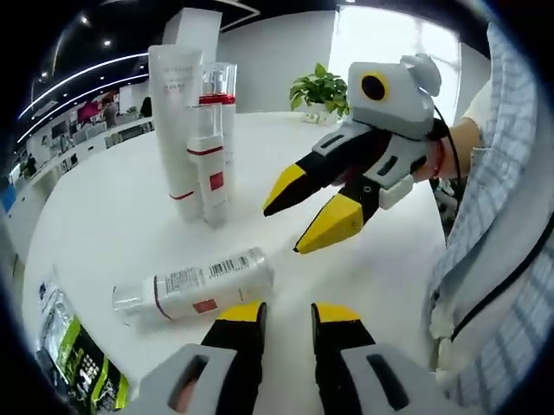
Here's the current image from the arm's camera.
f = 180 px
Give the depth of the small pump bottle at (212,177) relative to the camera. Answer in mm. 153 mm
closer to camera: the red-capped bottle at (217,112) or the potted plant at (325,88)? the red-capped bottle
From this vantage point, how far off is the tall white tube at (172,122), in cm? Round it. 12 cm
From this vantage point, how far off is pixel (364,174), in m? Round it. 0.12 m
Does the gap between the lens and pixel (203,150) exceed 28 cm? no
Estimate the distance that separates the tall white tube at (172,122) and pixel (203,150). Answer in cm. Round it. 4 cm
